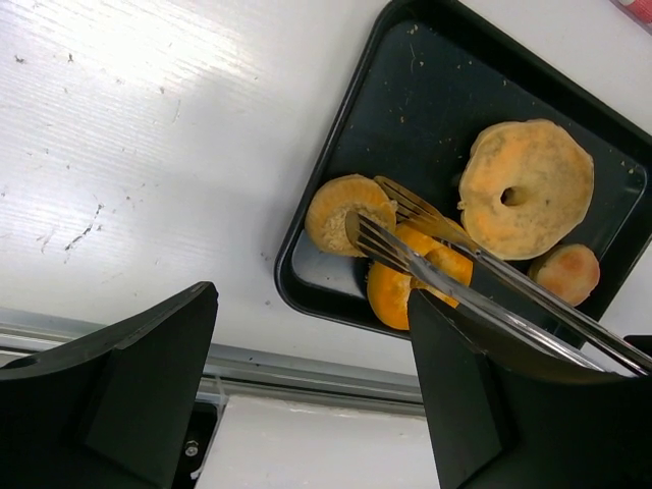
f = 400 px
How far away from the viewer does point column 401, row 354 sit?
~38.2 cm
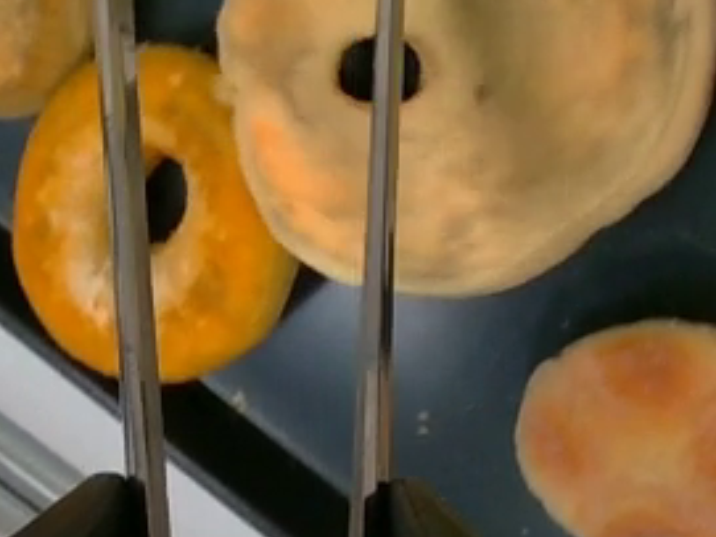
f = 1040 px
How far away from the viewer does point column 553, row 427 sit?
~26.2 cm
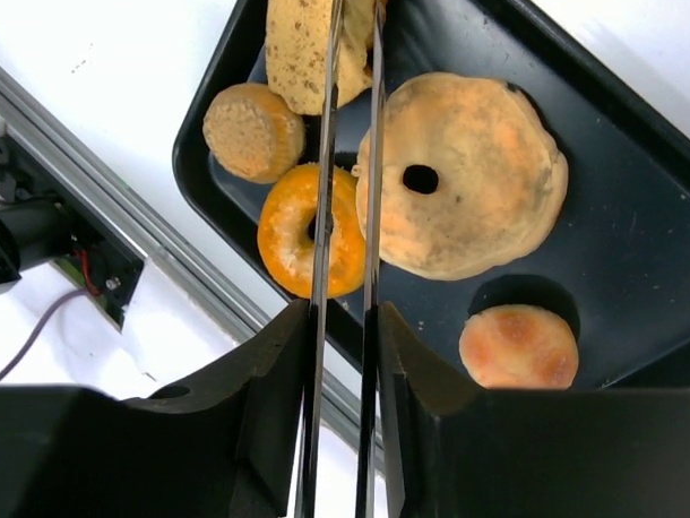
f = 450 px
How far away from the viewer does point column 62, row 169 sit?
~41.9 cm
